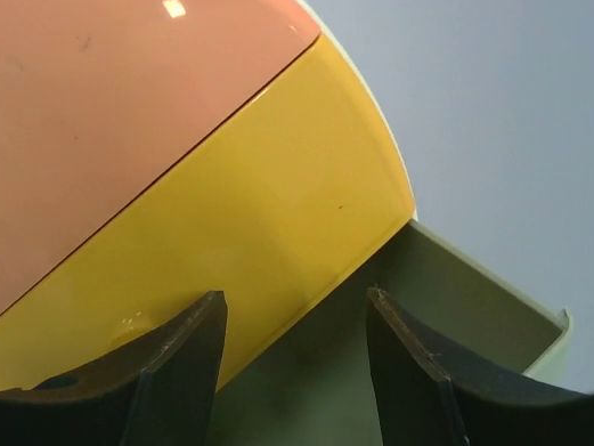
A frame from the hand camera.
Quick one: depth of pixel (281, 178)?
A. 24.1 cm
B. 14.1 cm
B. 14.1 cm
Can you tell me whether pixel (132, 366) or pixel (478, 439) is closer to the camera?
A. pixel (478, 439)
B. pixel (132, 366)
A. pixel (478, 439)
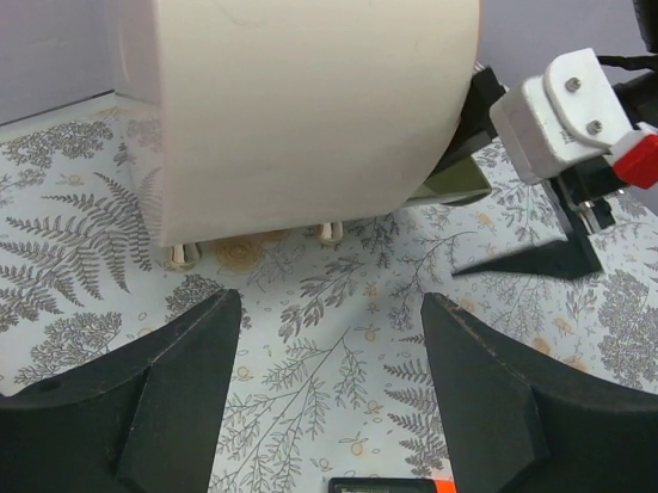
Quick one: depth of pixel (12, 221)?
A. 33.5 cm
B. 65.4 cm
A. 33.5 cm
Can you tell me whether pixel (189, 442) or pixel (621, 401) is closer to the camera?
A. pixel (189, 442)
B. pixel (621, 401)
B. pixel (621, 401)
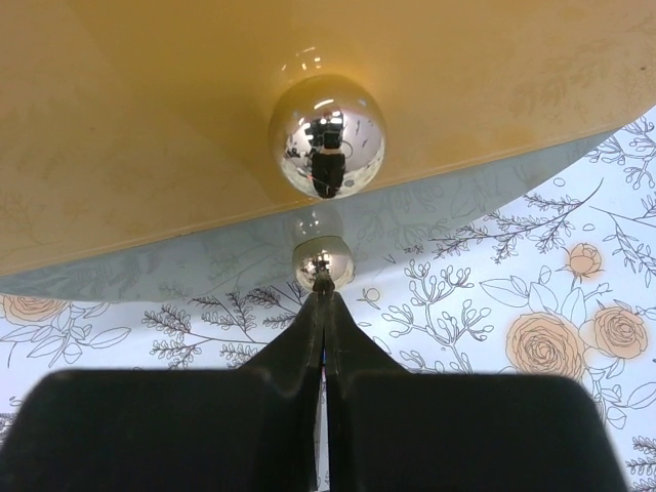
Quick one: depth of pixel (144, 236)?
A. 4.3 cm
B. 7.1 cm
C. 11.7 cm
C. 11.7 cm
Can you tell me whether pixel (205, 328) or pixel (93, 133) is closer to the camera?
A. pixel (93, 133)
B. pixel (205, 328)
A. pixel (93, 133)
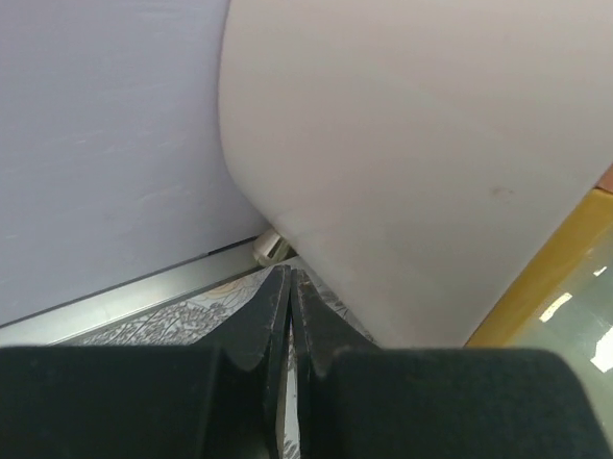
Quick one: depth of pixel (126, 164)?
A. 19.8 cm
B. 33.9 cm
A. 19.8 cm
Can you tell me whether pixel (381, 146) or pixel (511, 186) is closer to the camera?
A. pixel (381, 146)
B. pixel (511, 186)
B. pixel (511, 186)
